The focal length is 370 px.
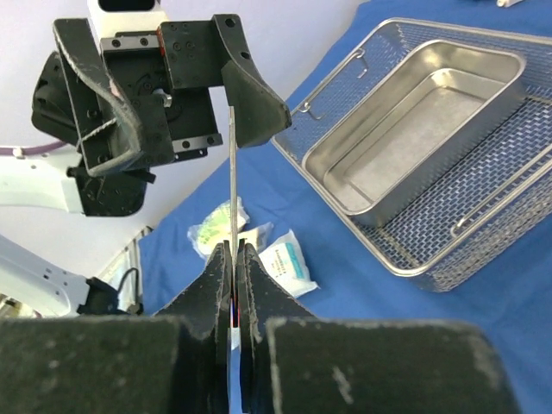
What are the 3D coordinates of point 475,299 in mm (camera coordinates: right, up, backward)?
(174, -81, -343)

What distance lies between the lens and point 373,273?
419 mm

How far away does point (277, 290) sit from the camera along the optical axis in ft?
0.312

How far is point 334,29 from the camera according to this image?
795mm

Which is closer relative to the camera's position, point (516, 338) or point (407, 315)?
point (516, 338)

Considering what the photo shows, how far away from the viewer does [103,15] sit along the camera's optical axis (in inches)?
9.87

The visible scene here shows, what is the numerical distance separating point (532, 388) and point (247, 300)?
299 mm

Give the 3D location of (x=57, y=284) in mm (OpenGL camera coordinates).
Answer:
(-311, -110, -499)

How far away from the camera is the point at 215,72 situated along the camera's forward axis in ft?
0.914

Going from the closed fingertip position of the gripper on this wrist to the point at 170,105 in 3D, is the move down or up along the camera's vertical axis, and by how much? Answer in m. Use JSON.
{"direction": "up", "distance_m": 0.094}

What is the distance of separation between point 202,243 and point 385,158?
32.0 centimetres

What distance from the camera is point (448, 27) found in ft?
1.532

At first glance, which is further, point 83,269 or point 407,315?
point 83,269

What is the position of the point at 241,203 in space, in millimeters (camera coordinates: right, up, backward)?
(-63, 7, -650)

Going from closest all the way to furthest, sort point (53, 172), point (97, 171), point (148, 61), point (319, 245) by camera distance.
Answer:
point (97, 171) → point (148, 61) → point (53, 172) → point (319, 245)

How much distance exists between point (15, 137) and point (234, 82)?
62.6 cm

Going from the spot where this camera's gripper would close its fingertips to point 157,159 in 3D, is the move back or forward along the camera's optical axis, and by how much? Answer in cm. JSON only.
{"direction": "forward", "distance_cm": 10.8}

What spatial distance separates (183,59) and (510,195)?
271mm

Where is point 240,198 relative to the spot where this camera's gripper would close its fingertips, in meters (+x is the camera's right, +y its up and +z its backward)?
(-0.049, 0.032, -0.512)

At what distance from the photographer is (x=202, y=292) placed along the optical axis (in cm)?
9.1

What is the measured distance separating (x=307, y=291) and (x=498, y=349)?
189mm

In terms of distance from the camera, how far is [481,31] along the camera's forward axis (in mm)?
428

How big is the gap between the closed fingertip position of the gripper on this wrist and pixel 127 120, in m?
0.090

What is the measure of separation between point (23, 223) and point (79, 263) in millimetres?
156

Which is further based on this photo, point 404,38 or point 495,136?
point 404,38

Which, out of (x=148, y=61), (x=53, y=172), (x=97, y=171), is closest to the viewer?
(x=97, y=171)

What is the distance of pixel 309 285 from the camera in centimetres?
43.6
